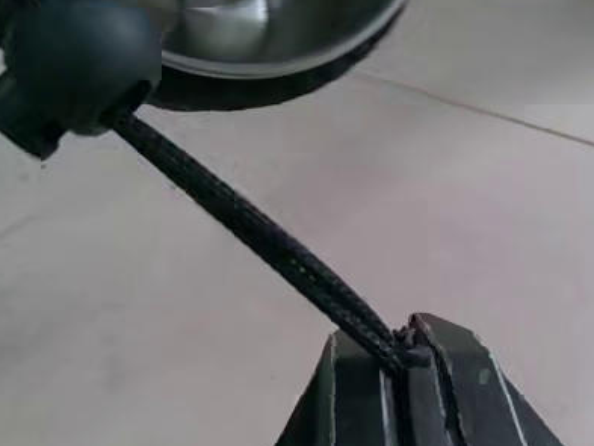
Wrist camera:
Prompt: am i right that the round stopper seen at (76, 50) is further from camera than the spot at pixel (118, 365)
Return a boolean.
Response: False

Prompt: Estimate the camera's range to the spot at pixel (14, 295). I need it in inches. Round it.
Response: 9 inches

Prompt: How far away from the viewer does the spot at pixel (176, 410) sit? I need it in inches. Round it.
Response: 6 inches

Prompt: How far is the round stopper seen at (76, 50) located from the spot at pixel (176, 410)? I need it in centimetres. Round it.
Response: 11 centimetres

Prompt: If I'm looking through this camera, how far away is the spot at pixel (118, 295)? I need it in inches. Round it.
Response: 8 inches

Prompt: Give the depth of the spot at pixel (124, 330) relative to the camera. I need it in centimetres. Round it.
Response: 19 centimetres

